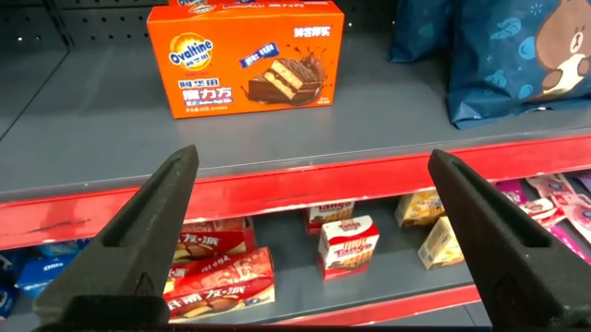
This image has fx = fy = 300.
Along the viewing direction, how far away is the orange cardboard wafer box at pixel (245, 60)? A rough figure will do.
302 millimeters.
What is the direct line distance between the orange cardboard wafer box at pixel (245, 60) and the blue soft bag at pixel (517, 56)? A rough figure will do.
270 millimeters.
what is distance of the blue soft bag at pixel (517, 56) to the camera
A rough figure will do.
299 millimeters.
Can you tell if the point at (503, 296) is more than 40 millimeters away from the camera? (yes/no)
Yes.
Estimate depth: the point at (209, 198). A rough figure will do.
277 millimeters.
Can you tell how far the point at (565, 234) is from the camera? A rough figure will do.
634 millimeters.
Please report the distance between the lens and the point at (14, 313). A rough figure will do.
559 millimeters.
